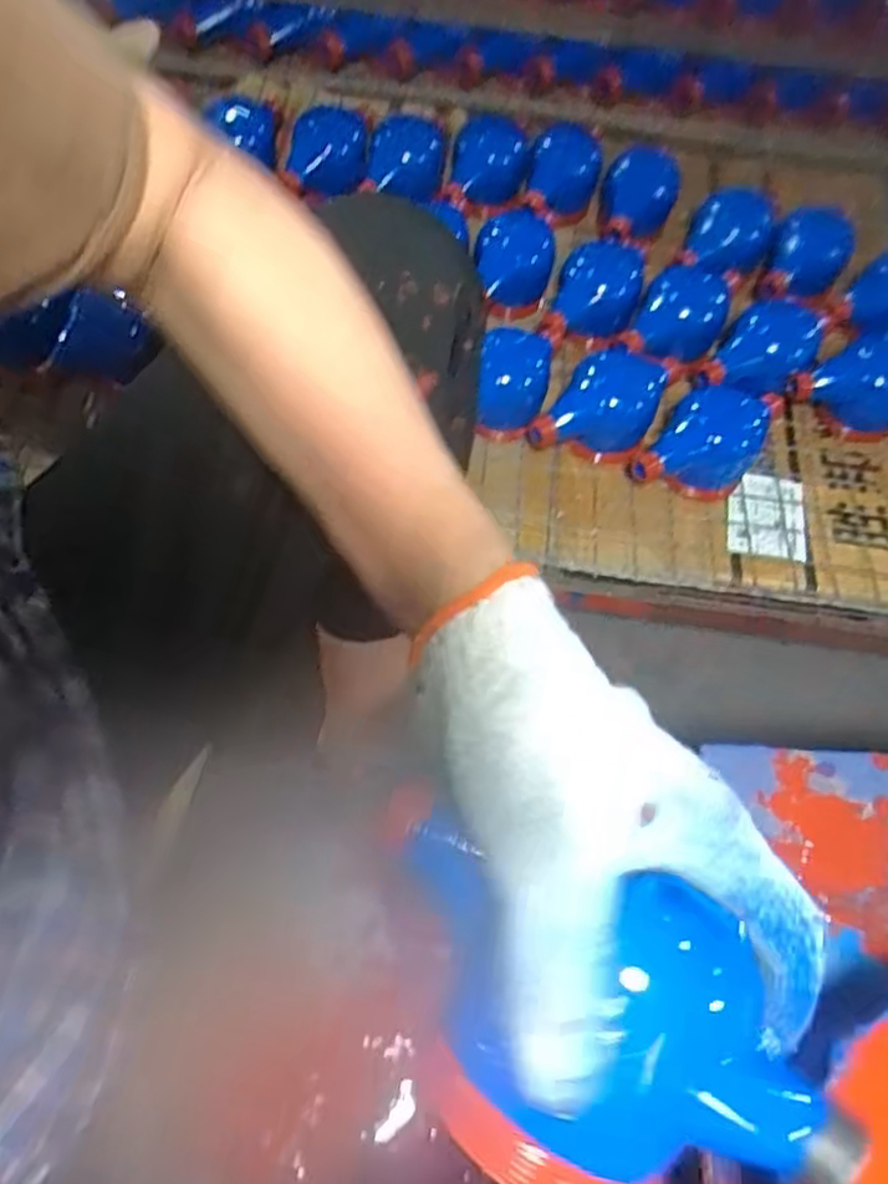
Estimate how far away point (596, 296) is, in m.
0.780
